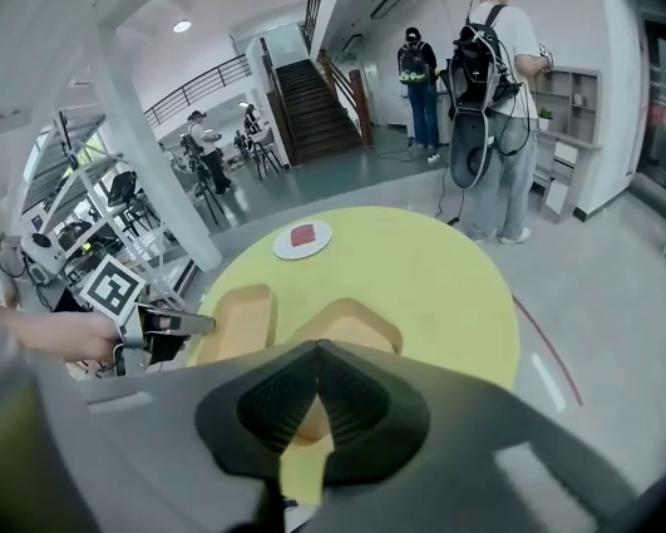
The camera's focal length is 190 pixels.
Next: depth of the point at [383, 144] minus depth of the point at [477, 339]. around 8 feet
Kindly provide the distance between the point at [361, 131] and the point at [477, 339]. around 11 feet
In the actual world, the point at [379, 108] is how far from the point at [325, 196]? around 14 feet
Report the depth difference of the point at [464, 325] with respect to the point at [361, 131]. around -8 feet
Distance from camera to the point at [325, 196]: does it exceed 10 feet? no
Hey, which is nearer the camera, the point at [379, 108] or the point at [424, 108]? the point at [424, 108]
